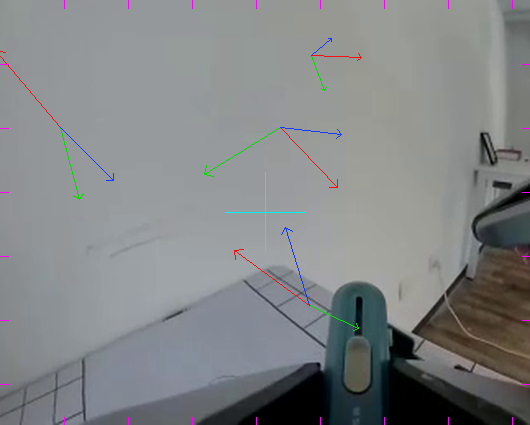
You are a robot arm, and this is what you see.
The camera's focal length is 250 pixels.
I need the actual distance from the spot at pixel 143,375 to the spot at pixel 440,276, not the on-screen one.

48.6 inches

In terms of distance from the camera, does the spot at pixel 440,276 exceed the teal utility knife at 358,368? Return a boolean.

True

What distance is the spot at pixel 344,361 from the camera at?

3.5 inches

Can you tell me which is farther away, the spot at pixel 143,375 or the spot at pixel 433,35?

The spot at pixel 433,35

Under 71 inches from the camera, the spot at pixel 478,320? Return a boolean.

True

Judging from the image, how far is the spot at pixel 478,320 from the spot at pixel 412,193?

33.8 inches

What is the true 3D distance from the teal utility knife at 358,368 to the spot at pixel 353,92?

22.9 inches

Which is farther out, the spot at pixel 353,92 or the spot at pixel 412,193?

The spot at pixel 412,193

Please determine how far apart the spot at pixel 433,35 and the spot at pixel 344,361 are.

41.6 inches

